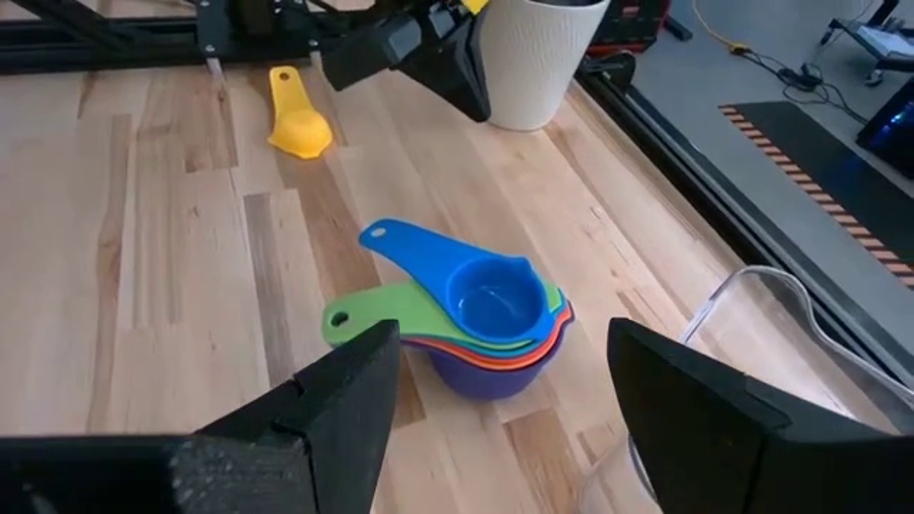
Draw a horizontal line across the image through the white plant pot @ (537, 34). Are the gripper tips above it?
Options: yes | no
no

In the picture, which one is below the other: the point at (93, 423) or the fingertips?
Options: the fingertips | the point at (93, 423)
the point at (93, 423)

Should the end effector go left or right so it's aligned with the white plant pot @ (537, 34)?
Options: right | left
right

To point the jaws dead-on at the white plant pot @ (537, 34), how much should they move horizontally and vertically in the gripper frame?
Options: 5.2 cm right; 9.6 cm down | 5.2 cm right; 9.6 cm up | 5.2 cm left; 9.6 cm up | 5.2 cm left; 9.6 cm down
5.2 cm right; 9.6 cm up

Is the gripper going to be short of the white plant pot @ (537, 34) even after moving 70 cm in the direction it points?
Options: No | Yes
No

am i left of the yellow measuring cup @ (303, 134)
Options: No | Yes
No

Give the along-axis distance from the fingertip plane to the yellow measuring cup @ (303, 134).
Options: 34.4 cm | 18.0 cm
34.4 cm

